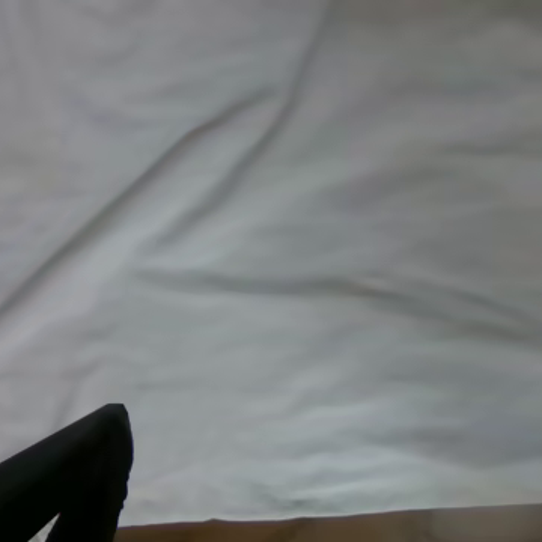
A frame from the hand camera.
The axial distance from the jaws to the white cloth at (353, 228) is 13.2 centimeters.
